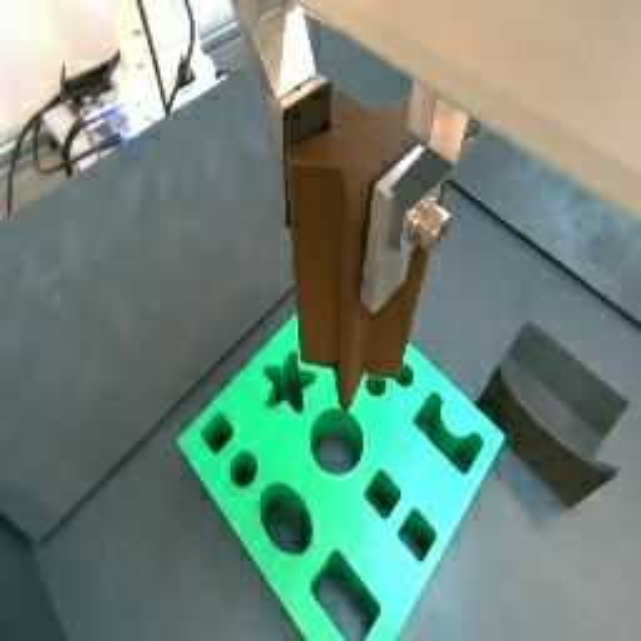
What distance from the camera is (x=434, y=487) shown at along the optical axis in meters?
0.363

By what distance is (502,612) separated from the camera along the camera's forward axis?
1.183ft

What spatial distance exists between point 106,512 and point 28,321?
15.9 centimetres

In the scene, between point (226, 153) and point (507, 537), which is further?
point (226, 153)

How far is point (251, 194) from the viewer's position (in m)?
0.481

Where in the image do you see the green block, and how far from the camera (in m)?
(446, 489), 0.362 m

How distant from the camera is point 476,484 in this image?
364mm

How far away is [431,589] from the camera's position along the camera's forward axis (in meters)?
0.369

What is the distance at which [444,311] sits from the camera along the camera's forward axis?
0.514 meters

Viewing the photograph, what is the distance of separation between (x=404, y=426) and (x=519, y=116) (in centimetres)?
34.4

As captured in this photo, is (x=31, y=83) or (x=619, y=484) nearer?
(x=619, y=484)

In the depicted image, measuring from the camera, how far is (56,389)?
37.8 centimetres

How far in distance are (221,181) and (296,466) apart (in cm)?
26.0

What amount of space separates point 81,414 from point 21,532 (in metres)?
0.095

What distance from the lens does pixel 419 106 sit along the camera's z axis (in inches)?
3.97

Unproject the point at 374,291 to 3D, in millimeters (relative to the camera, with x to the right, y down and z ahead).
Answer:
(20, -8, 128)

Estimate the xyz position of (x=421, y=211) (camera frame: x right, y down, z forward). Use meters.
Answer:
(0.030, -0.023, 0.109)

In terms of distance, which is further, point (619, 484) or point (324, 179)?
point (619, 484)
